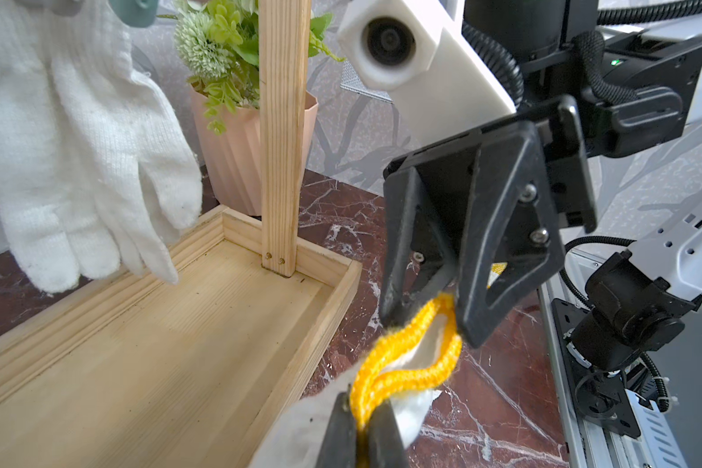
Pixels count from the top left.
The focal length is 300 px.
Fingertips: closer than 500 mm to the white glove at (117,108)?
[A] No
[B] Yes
[B]

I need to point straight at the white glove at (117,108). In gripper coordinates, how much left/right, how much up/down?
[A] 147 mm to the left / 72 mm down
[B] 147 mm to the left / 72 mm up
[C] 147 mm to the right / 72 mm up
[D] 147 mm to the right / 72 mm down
[B]

